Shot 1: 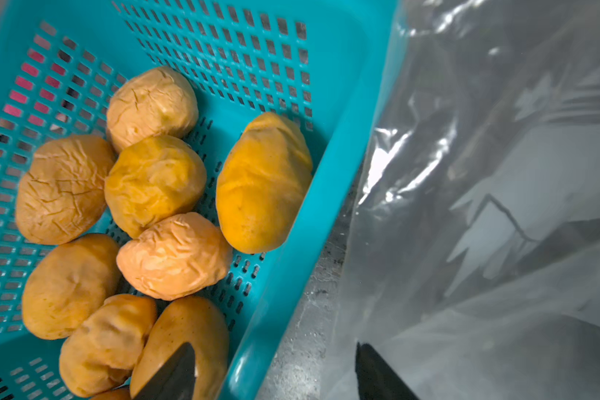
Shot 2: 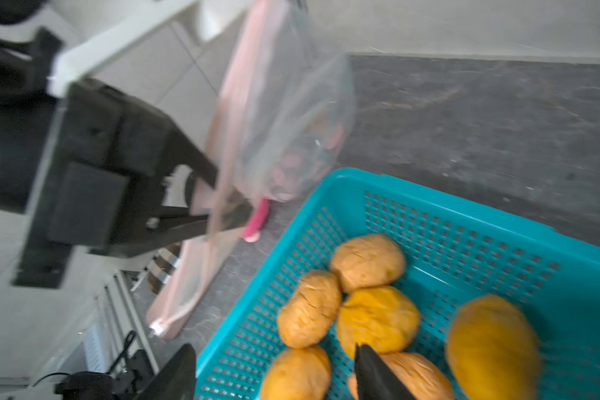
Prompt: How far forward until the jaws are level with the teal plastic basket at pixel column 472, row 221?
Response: approx. 0.127 m

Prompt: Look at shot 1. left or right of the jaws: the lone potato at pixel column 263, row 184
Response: left

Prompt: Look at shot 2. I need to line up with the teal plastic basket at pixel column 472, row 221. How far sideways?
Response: 0.167 m right

